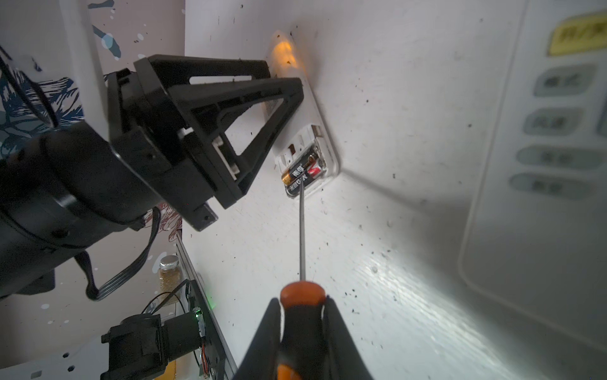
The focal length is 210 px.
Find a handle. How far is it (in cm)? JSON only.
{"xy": [302, 352], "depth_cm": 6.4}
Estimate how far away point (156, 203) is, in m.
0.135
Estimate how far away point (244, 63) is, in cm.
16.3
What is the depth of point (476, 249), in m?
0.077
